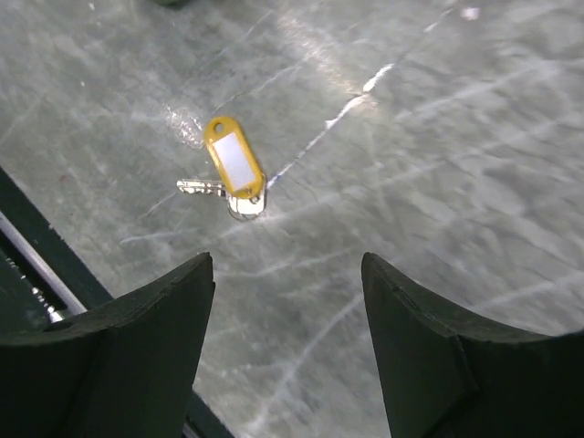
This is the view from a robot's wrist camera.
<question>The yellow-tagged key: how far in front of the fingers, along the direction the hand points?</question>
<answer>Around 6.8 centimeters forward.</answer>
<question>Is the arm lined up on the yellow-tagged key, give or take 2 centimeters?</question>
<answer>No</answer>
